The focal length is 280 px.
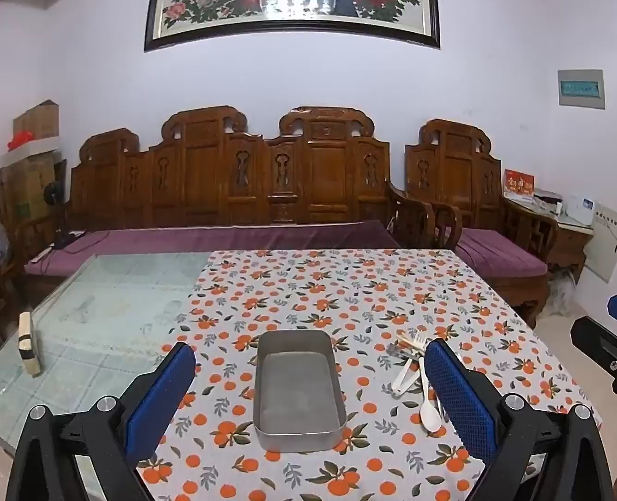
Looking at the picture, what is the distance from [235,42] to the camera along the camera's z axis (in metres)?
1.274

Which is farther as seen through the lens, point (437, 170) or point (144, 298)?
point (437, 170)

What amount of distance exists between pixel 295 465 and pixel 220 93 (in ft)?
5.528

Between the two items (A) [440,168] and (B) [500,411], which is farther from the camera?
(A) [440,168]

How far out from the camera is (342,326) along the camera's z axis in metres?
0.573

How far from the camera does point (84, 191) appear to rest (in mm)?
1445

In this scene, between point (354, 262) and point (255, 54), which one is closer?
point (354, 262)

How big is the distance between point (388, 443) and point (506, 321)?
1.485ft

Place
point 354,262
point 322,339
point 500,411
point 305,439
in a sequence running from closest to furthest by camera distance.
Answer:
point 500,411 < point 305,439 < point 322,339 < point 354,262

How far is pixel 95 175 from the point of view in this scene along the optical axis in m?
1.437

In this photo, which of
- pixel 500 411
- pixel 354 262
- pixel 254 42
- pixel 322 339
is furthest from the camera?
pixel 254 42

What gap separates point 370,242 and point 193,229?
3.031 feet

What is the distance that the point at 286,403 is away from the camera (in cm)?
38.9

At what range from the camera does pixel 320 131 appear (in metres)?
1.464

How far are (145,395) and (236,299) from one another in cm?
61.0

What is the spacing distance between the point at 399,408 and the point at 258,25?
1.812 meters

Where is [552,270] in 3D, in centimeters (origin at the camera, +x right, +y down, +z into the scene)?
(146.5, 10.1, 123.6)

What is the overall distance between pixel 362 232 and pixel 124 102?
168.5 centimetres

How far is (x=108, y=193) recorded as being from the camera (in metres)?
1.465

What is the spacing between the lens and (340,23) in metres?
1.237

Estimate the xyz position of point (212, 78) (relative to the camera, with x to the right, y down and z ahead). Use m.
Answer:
(-0.553, -0.998, 1.352)

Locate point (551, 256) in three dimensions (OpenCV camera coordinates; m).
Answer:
(1.278, 0.011, 1.089)

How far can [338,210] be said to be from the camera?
5.028ft
